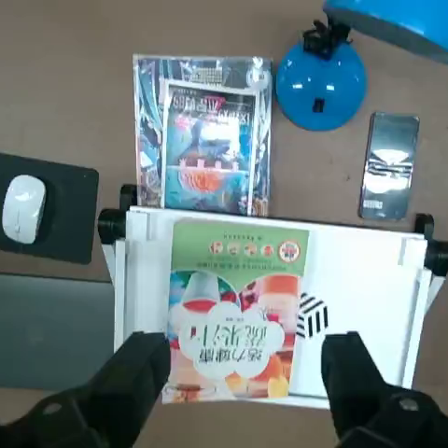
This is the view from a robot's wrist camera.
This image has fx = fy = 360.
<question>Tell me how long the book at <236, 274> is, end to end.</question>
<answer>About 10 inches.</answer>
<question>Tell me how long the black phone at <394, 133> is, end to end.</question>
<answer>About 6 inches.</answer>
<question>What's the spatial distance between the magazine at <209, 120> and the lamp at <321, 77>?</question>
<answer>About 7 inches.</answer>
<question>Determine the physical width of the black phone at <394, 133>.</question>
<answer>About 3 inches.</answer>
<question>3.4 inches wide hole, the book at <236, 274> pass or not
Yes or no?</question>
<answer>No.</answer>
